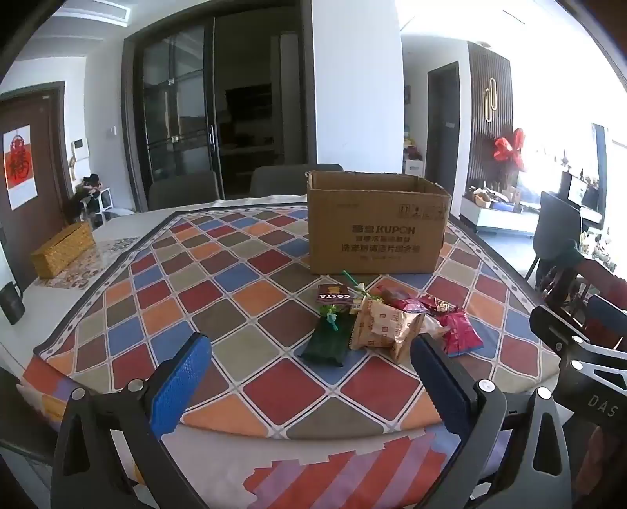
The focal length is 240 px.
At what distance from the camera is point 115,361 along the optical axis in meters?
0.237

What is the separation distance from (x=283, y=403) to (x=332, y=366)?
0.228 feet

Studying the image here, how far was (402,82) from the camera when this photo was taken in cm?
116.2

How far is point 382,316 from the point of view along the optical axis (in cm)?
26.5

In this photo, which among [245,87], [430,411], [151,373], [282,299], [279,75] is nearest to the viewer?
[430,411]

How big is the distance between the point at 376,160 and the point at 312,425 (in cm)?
160.7

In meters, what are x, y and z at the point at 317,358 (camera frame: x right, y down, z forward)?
(0.007, 0.103, 0.258)

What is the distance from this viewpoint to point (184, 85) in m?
1.242

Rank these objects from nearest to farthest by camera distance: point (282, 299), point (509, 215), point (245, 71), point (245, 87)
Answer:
1. point (282, 299)
2. point (245, 71)
3. point (245, 87)
4. point (509, 215)

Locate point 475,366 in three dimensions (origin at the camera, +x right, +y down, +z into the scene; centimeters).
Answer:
(19.9, 12.2, 22.4)

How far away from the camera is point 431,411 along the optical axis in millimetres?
187

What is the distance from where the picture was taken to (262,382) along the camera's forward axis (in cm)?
23.7

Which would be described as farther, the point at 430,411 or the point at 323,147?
the point at 323,147

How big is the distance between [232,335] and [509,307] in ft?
1.450

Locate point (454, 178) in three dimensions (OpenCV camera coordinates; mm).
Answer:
(1874, -1148, 2589)

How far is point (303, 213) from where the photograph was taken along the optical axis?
2.260ft

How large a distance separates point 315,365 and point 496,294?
1.129 feet

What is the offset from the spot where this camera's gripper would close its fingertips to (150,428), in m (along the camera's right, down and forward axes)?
(-0.044, 0.010, -0.087)

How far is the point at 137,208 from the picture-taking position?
163.5cm

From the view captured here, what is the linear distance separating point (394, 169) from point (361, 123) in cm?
39.6

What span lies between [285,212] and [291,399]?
22.71 inches

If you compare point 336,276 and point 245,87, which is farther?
point 245,87

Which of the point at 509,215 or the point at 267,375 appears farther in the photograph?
the point at 509,215

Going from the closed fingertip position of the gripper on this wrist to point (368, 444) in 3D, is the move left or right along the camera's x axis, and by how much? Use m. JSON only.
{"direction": "right", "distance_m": 0.053}

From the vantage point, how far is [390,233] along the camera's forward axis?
359 mm

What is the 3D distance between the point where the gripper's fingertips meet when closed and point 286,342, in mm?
170

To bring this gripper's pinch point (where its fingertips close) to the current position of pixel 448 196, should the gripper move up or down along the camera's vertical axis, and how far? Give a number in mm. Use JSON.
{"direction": "up", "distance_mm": 143}
